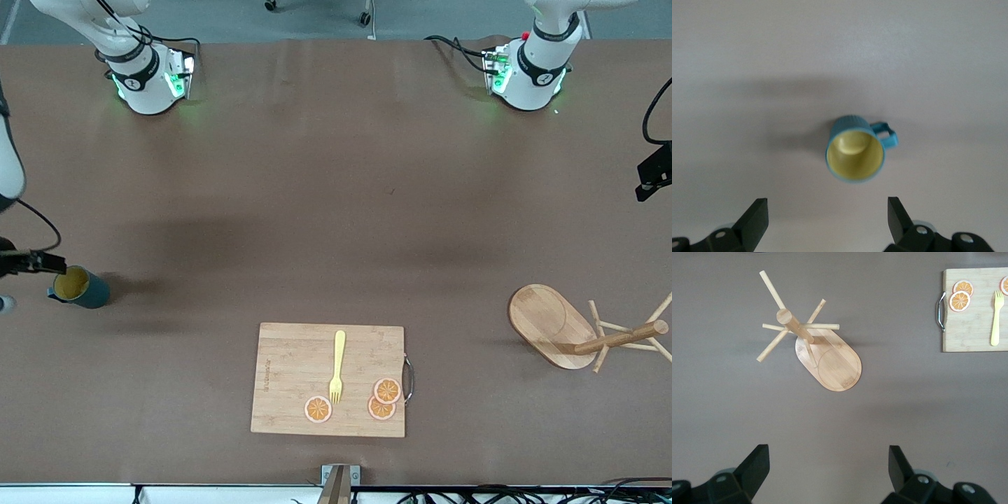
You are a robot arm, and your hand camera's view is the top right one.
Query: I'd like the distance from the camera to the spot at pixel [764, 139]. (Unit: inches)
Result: 14.6 inches
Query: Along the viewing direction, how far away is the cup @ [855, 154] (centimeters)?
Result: 37.0 centimeters
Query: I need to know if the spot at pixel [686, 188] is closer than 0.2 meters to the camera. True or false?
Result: false
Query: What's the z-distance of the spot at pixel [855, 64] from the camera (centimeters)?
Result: 33.6 centimeters
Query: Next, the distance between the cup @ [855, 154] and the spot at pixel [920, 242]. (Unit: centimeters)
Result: 27.6 centimeters
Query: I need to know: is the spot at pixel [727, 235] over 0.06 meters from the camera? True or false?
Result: true
